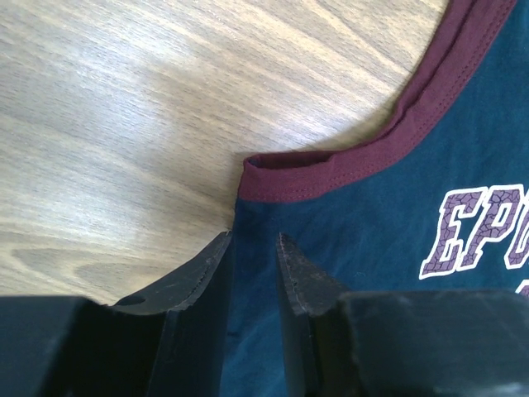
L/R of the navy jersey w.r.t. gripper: right
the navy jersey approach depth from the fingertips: 30 millimeters
